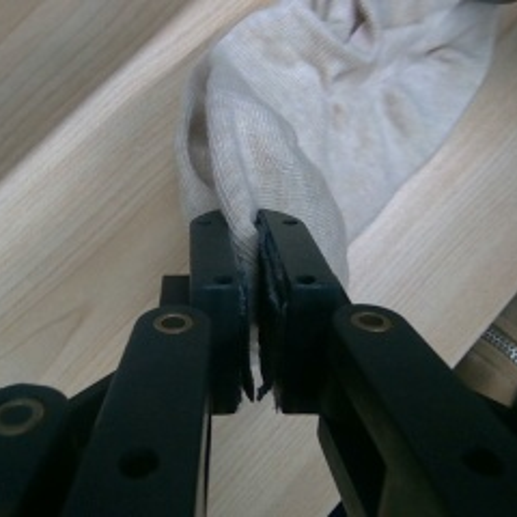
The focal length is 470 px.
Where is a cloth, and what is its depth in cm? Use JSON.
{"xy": [334, 85], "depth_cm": 17.1}
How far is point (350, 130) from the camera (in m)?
0.175
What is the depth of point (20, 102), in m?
0.157
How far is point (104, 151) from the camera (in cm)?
16.3
